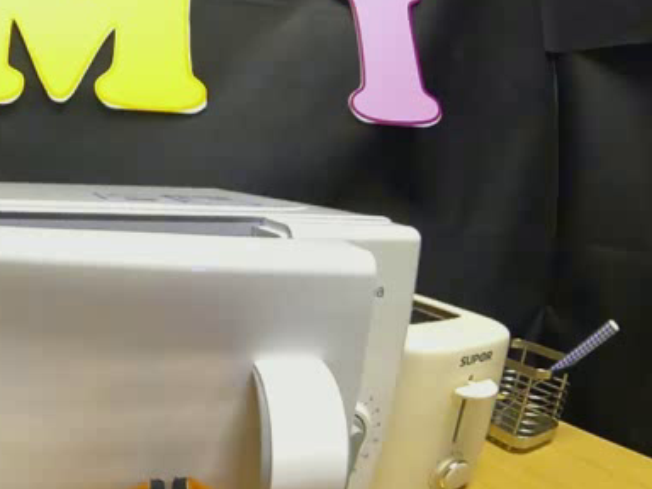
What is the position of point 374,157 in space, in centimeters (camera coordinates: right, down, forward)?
(7.1, -13.8, 75.6)

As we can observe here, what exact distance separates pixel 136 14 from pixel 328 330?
60.8 cm

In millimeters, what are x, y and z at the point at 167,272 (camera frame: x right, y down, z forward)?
(-41, 8, 138)

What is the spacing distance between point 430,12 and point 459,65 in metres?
0.105

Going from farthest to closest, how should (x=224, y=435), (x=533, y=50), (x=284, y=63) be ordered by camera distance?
(x=533, y=50), (x=284, y=63), (x=224, y=435)

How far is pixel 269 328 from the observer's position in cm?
15.3

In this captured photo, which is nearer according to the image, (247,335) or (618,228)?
(247,335)

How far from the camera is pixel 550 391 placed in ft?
1.491

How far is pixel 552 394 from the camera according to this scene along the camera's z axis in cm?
45.6

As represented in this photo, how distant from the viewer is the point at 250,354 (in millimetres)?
151

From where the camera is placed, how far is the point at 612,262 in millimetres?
877

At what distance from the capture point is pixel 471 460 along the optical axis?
0.367m

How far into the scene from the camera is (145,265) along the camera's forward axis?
5.32 inches

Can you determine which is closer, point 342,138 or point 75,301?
point 75,301

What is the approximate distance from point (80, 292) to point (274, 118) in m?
0.597

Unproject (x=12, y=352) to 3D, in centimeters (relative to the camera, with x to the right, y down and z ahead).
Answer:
(-7.9, 3.2, 12.0)

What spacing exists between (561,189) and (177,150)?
0.695 meters

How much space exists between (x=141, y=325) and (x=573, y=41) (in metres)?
1.023

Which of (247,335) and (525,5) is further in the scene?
(525,5)

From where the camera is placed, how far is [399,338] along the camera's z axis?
242mm

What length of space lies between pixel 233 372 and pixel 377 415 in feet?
0.396

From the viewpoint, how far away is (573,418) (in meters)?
0.881

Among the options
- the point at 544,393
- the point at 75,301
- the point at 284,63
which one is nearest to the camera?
the point at 75,301
